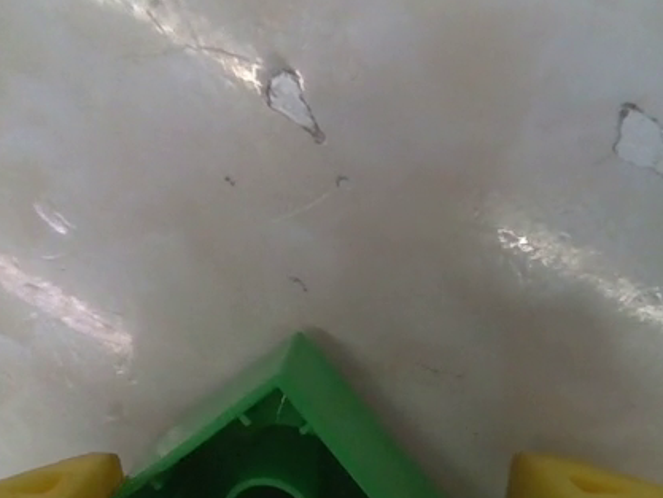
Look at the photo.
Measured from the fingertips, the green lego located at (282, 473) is 1.1cm away.
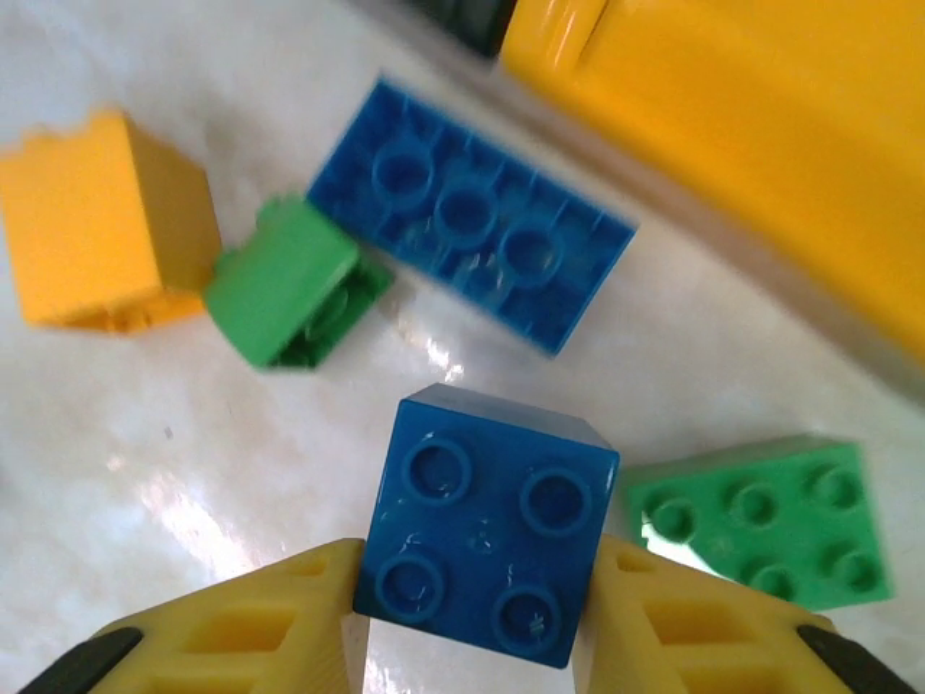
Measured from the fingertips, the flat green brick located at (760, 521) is 6.3cm away.
